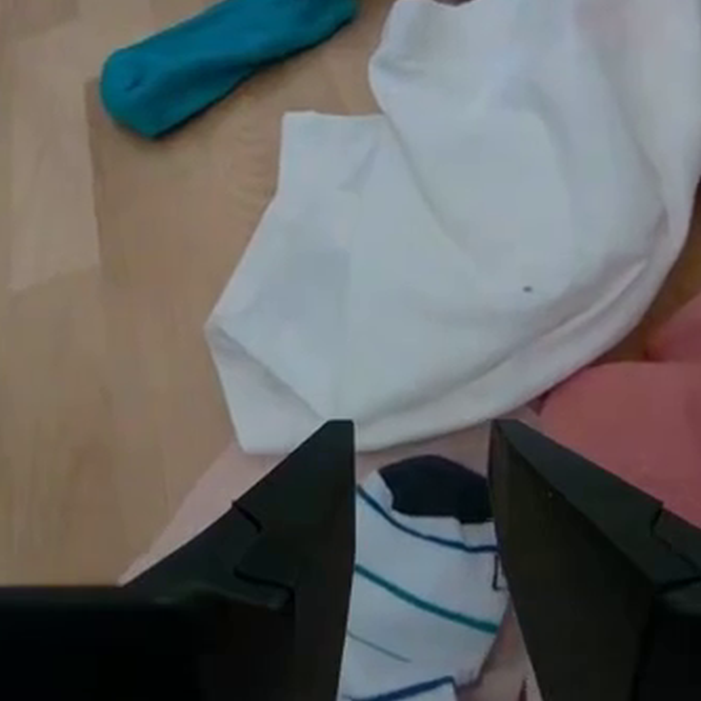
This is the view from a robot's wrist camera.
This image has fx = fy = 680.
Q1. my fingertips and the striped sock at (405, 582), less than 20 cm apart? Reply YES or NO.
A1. YES

